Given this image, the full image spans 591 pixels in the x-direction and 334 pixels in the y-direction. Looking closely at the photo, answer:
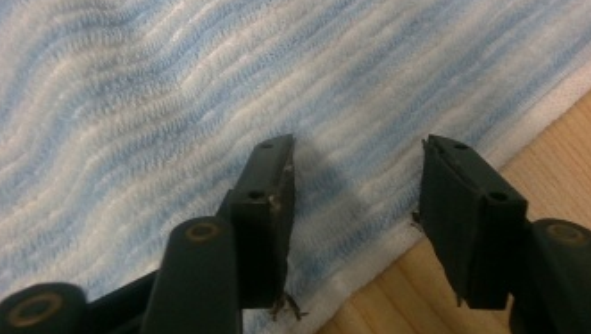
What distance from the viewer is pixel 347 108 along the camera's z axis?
0.372 ft

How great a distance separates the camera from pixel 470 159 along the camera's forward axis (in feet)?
0.259

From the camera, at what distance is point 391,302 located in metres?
0.109

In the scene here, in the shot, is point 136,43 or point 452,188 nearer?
point 452,188

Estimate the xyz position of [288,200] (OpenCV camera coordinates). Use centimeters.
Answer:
(-0.1, 0.7, 8.7)

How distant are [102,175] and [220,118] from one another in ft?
0.124

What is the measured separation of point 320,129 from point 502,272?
6.1 cm

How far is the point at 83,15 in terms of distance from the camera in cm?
12.0

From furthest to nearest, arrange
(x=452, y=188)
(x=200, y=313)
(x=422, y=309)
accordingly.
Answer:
(x=422, y=309)
(x=452, y=188)
(x=200, y=313)

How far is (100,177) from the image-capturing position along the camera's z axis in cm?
11.7

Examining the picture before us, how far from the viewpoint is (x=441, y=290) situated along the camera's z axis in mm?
109

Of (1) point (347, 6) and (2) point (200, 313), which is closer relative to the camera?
(2) point (200, 313)

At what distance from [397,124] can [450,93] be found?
19 millimetres

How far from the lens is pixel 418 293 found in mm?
109

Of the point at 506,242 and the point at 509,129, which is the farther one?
the point at 509,129

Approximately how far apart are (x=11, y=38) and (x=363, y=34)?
4.18 inches

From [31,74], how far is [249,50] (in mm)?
66

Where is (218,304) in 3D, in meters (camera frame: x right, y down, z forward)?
(-0.011, 0.019, 0.055)

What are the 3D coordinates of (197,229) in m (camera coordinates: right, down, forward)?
(-0.017, 0.011, 0.071)

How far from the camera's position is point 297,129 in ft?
0.374

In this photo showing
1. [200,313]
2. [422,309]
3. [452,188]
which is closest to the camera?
[200,313]

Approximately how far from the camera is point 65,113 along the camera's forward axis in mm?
118
